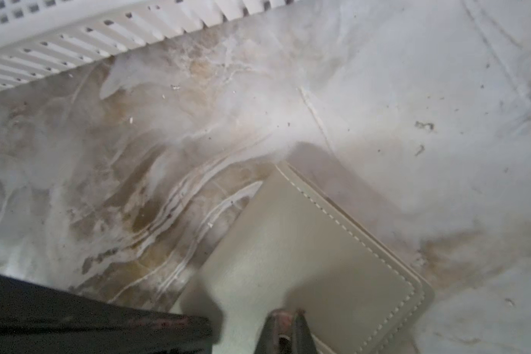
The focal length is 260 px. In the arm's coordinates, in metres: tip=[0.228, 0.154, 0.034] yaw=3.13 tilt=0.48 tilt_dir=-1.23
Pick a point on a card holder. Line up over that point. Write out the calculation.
Card holder: at (313, 265)
Spot straight below the gripper: (296, 301)
Error right in the image ≈ 0.009 m
Error up in the image ≈ 0.021 m
Image right, in the arm's axes = (cos(yaw), sin(yaw)) = (cos(3.13), sin(3.13)) = (-1.000, 0.012)
Image up, in the arm's axes = (-sin(yaw), cos(yaw)) = (-0.012, -1.000)
Move = error right × image right + error up × image up = 0.009 × (-1.000, 0.012) + 0.021 × (-0.012, -1.000) = (-0.009, -0.021) m
Goal = tip + move = (0.228, 0.154) + (-0.009, -0.021) = (0.219, 0.133) m
Length of the move = √((-0.009)² + (-0.021)²) = 0.023 m
Lined up before the move (within 0.02 m)? 0.023 ≥ 0.02, so no
